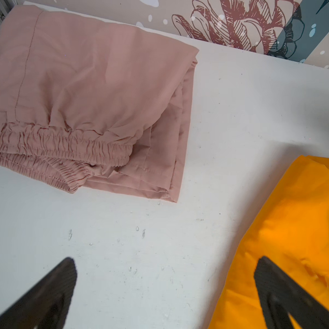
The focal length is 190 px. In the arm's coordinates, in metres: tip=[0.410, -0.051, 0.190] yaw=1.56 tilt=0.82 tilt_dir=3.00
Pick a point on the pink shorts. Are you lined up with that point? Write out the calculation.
Pink shorts: at (88, 85)
Where the gripper would land if lowered vertically: (145, 244)
Error right in the picture ≈ -0.093 m
Error up in the picture ≈ 0.209 m
Picture right, in the arm's axes = (cos(yaw), sin(yaw)) = (cos(1.56), sin(1.56)) = (0.011, 1.000)
Picture up, in the arm's axes = (-sin(yaw), cos(yaw)) = (-1.000, 0.011)
Move = error right × picture right + error up × picture up = -0.093 × (0.011, 1.000) + 0.209 × (-1.000, 0.011) = (-0.210, -0.091) m
New position = tip + move = (0.410, -0.051) + (-0.210, -0.091) = (0.200, -0.142) m
Length of the move = √((-0.210)² + (-0.091)²) = 0.229 m
Lined up (within 0.02 m)? 0.229 ≥ 0.02, so no
